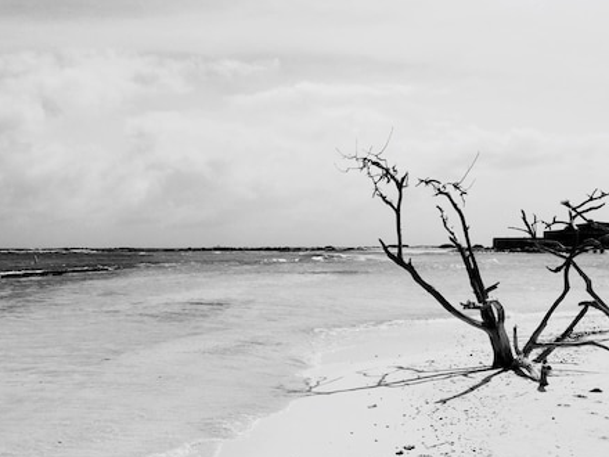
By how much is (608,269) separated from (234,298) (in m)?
51.6

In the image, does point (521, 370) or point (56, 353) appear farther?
point (56, 353)

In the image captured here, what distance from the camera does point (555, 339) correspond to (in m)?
12.9

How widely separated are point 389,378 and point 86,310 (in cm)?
1675

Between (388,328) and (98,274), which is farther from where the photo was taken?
(98,274)

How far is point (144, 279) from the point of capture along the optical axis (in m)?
49.2

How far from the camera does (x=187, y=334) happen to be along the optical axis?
58.3ft

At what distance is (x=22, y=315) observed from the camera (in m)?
22.6

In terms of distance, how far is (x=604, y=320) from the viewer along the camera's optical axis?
18.5 meters

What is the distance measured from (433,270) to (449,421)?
60.1m

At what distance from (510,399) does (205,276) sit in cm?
4646

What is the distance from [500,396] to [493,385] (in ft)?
2.47

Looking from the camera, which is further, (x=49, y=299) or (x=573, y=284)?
(x=573, y=284)

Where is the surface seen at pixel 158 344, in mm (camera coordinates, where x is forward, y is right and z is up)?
(15998, -3939, -3118)

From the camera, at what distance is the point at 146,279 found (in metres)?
49.2

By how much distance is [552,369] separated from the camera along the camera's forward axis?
397 inches

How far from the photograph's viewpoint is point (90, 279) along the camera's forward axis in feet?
157

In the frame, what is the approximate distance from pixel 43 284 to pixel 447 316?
98.6 ft

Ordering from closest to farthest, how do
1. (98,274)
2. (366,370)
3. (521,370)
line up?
(521,370) → (366,370) → (98,274)

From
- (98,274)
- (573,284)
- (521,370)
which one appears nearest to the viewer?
(521,370)

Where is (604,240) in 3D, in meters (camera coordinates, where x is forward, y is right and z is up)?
(15.63, 7.57, -0.32)

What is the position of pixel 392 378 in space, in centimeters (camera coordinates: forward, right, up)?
(1107, 161, -277)

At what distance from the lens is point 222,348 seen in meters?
15.3
